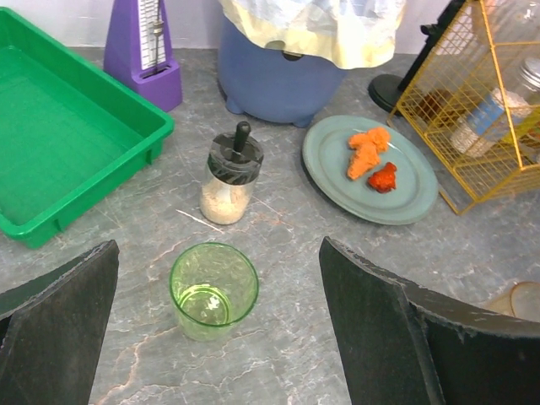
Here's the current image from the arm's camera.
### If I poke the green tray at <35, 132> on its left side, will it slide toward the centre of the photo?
yes

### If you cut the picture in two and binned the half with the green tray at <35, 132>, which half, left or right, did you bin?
left

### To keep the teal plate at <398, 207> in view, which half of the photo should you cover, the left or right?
left

